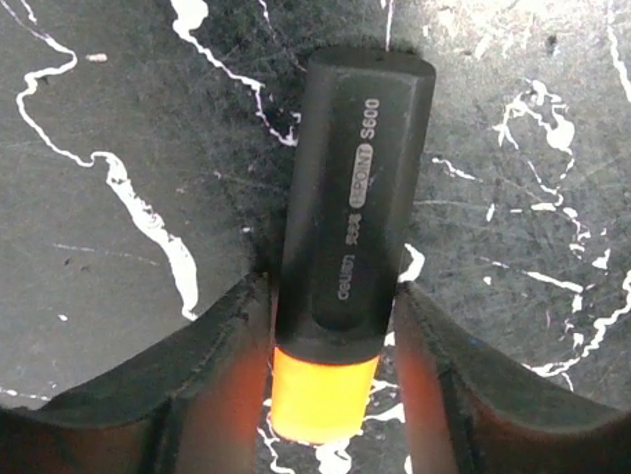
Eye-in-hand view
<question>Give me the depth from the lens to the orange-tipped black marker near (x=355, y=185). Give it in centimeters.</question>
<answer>11.7 cm.</answer>
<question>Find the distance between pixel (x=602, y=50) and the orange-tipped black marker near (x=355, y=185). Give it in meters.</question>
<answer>0.056 m.</answer>
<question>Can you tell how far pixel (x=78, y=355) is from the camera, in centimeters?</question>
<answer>16.5 cm.</answer>
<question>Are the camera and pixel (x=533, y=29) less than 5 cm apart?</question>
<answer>No.</answer>
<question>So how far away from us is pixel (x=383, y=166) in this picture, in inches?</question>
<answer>4.5 in.</answer>
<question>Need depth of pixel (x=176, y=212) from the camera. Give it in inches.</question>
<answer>5.4 in.</answer>
